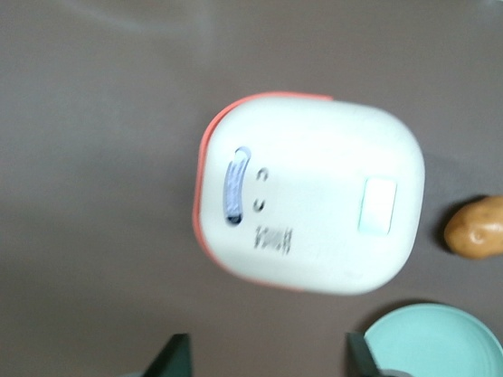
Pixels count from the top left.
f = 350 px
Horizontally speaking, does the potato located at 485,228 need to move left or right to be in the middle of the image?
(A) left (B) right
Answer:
A
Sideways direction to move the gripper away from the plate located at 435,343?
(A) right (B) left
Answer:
B
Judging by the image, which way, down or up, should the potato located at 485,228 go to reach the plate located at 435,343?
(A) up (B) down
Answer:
B
